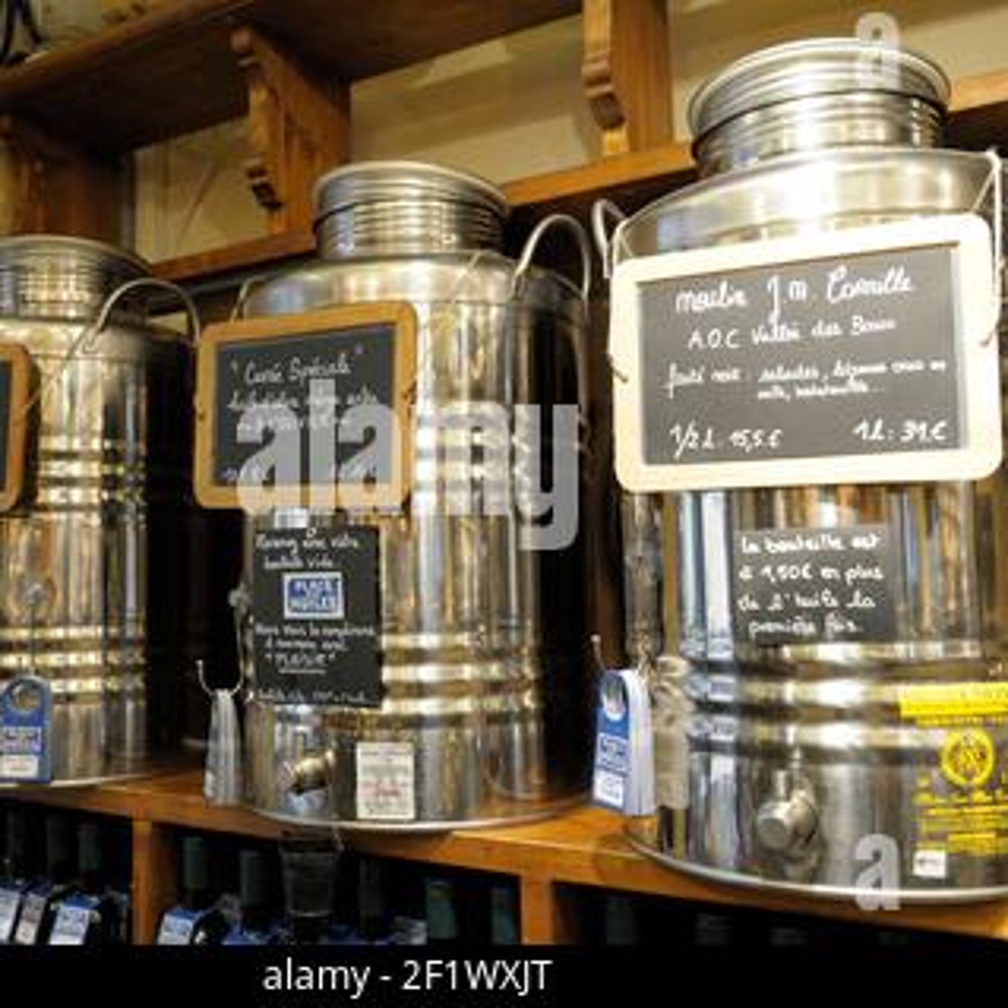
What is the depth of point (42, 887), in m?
1.175
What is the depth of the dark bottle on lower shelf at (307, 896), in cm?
88.6
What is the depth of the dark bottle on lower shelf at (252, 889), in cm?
102.1
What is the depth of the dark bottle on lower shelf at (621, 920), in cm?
88.6
